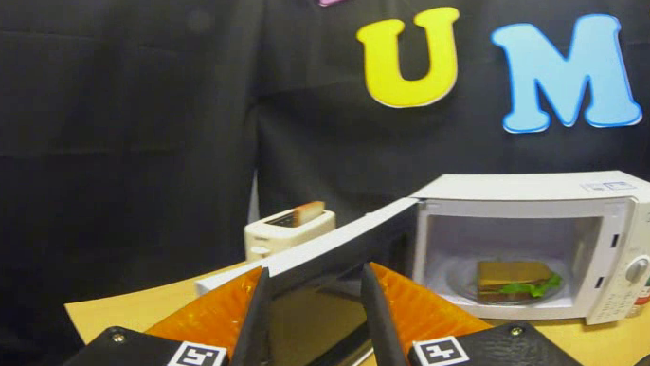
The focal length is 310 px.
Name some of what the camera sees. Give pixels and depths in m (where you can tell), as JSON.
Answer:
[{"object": "white microwave", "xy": [543, 186], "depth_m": 0.437}, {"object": "sandwich", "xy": [514, 277], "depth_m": 0.402}, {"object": "glass plate", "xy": [461, 281]}, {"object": "wooden table", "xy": [128, 318], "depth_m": 0.452}, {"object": "white toaster", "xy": [286, 230], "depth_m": 0.563}]

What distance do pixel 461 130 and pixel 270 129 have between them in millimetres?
662

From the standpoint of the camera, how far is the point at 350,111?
887mm

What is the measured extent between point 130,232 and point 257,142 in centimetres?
59.2

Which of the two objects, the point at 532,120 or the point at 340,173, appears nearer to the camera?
the point at 532,120

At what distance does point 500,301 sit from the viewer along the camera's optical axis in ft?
1.342

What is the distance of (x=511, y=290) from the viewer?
0.394 meters

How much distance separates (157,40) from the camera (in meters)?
0.786

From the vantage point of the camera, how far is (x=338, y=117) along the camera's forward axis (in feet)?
3.002

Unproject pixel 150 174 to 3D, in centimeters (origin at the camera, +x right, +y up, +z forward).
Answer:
(-53.3, 1.4, 84.6)

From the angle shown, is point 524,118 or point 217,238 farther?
point 217,238

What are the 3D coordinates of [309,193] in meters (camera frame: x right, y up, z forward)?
(-0.051, -0.042, 1.026)

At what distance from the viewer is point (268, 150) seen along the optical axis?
1.097 meters

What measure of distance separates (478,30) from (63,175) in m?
1.197

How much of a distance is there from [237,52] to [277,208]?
675mm

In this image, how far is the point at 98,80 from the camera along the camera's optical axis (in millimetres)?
673

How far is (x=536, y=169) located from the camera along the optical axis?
23.28 inches

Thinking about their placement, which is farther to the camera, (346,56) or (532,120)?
(346,56)
